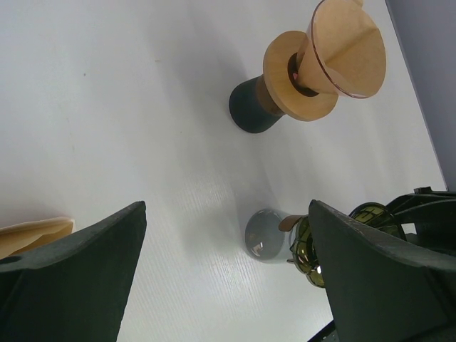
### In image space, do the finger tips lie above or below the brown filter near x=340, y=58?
below

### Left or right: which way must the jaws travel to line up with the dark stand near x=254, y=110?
right

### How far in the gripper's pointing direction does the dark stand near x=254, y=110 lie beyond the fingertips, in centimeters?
26.5 centimeters

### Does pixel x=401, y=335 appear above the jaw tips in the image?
no

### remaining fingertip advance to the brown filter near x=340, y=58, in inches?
9.7 inches

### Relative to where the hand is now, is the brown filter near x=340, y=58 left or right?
right

